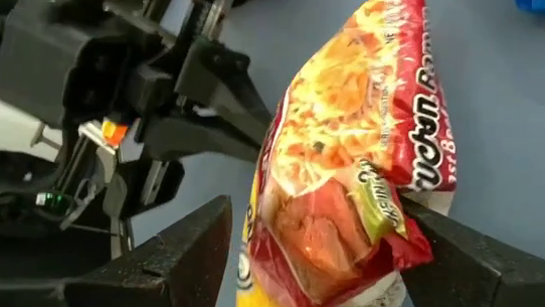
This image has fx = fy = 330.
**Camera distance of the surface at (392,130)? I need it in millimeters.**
96 millimeters.

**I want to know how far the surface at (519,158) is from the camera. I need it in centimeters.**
10.9 centimeters.

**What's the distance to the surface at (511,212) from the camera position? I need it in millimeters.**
106 millimeters.

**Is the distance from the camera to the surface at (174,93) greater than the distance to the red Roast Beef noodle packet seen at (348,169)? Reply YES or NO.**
YES.

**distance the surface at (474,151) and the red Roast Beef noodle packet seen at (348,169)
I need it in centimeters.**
6.0 centimeters.

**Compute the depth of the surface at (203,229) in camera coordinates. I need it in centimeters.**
7.9 centimeters.

